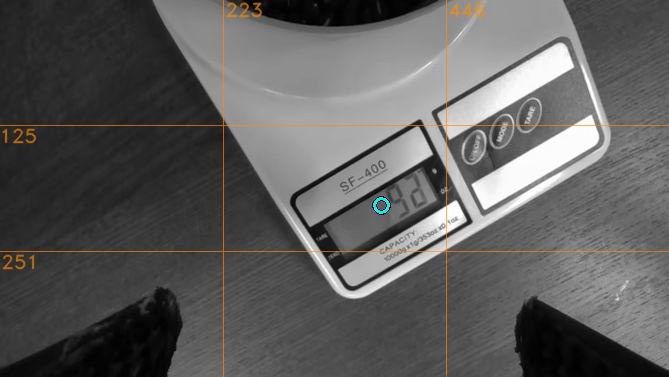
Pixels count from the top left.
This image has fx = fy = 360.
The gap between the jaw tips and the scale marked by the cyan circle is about 7.6 centimetres.
